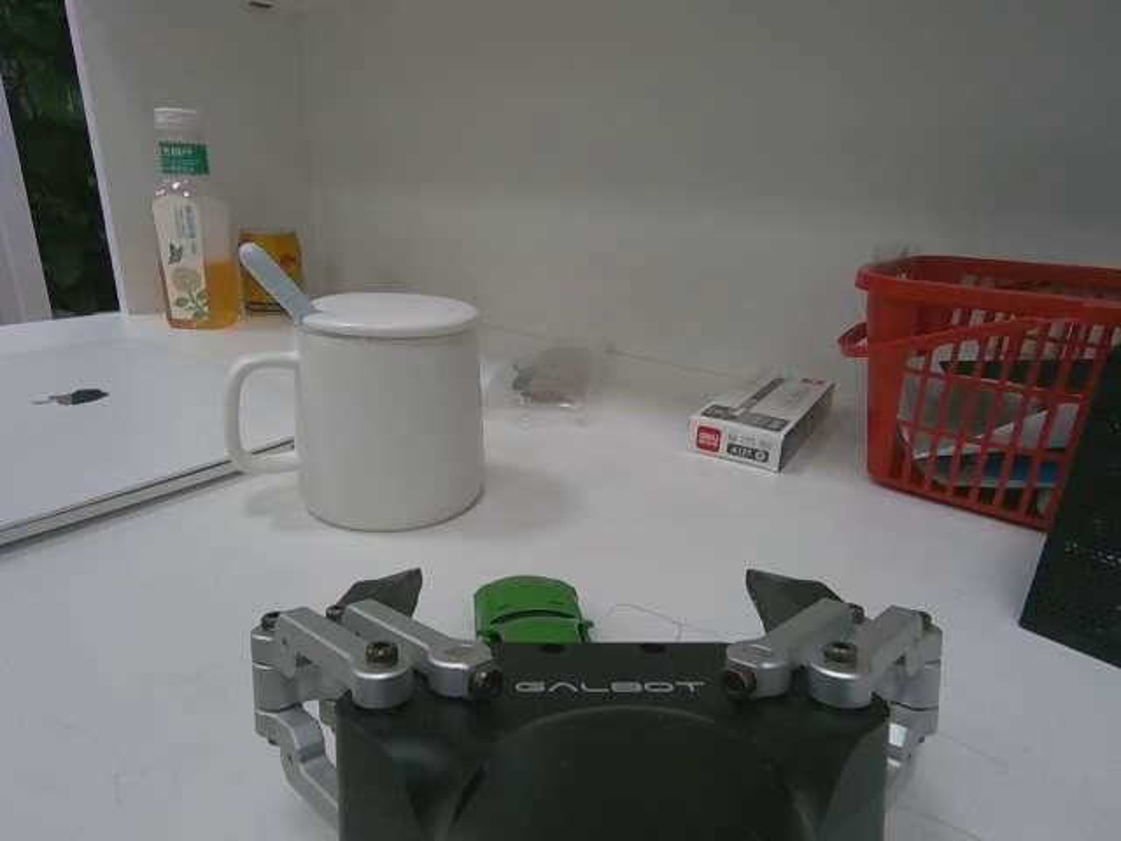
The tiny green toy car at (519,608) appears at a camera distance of 8.7 inches.
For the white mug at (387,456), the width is 4.5 inches.
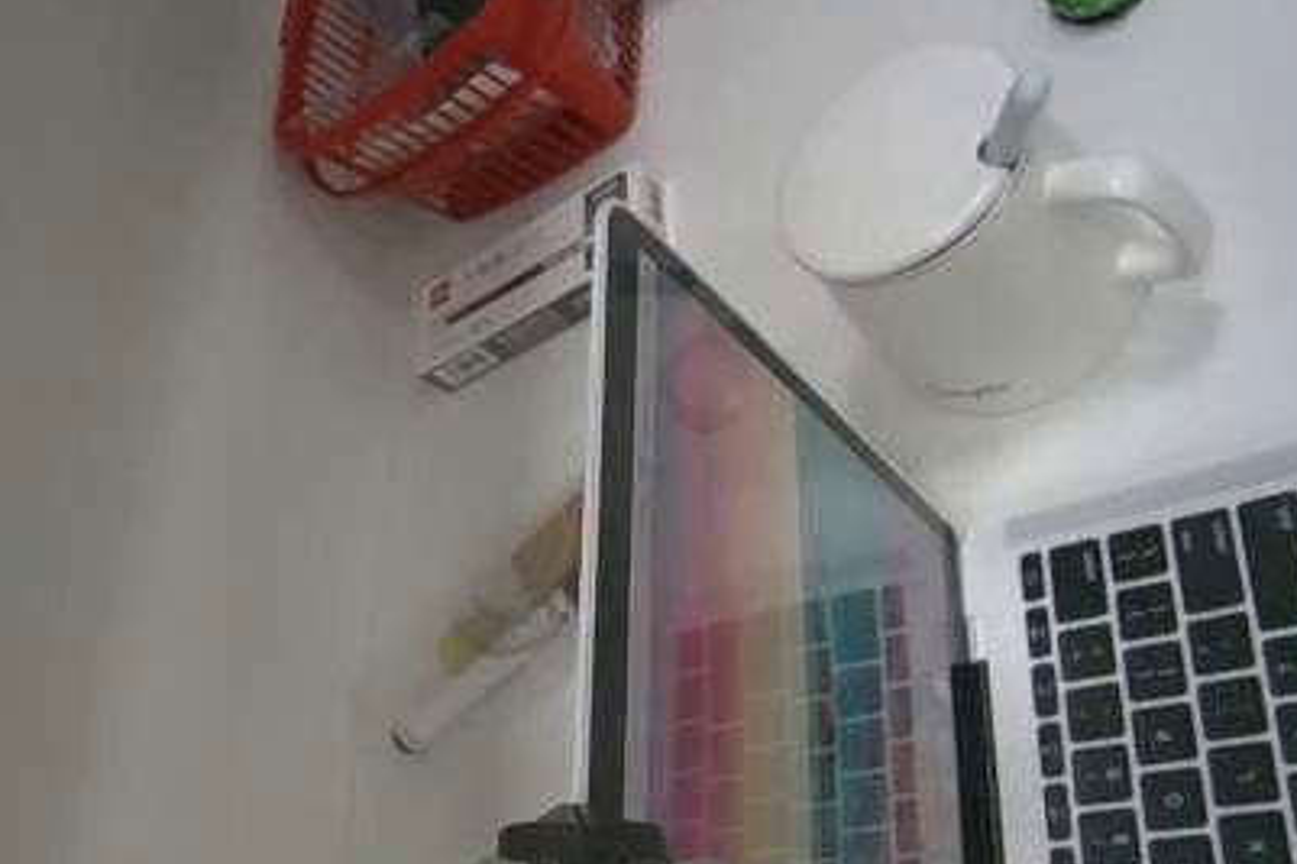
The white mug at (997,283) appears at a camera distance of 15.0 inches.
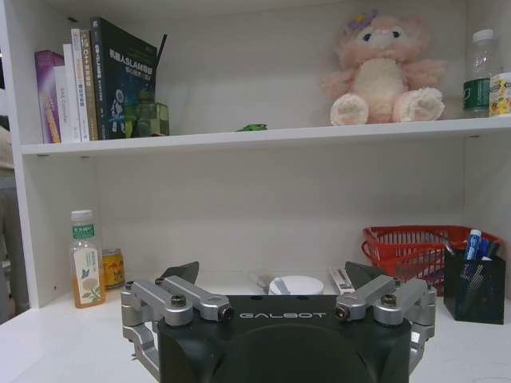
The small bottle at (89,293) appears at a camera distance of 26.0 inches.
